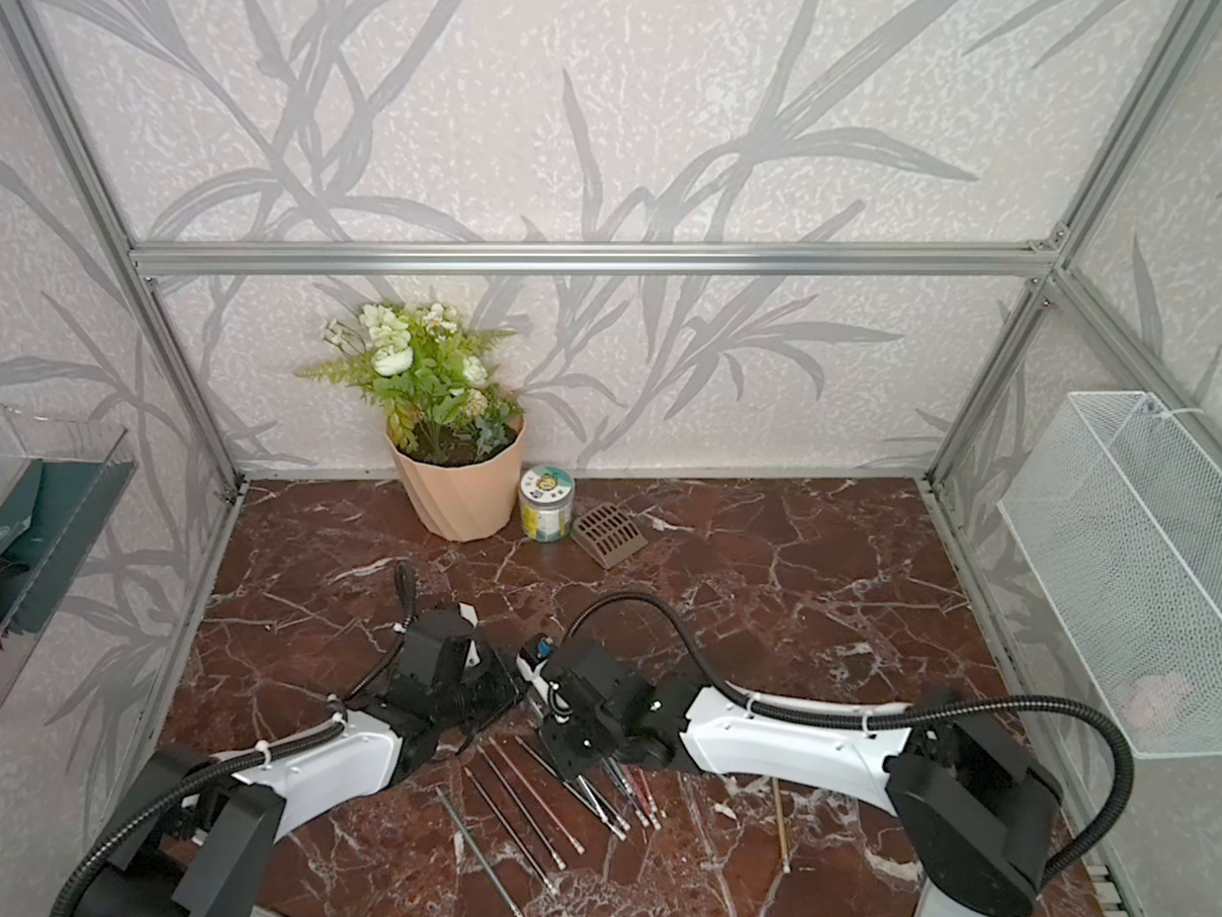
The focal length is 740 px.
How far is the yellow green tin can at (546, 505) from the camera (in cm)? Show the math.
Actual size ≈ 11.5 cm
Edge pixels: (546, 467), (546, 543)
Size in the image = 543 - 467 = 76 px
Depth = focal length * actual size / size in the image = 740 * 11.5 / 76 = 112.0 cm
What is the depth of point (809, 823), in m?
0.872
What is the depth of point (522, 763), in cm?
92.0
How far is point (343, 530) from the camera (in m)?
1.163
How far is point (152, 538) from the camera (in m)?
1.062
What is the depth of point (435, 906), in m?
0.817
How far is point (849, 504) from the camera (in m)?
1.202
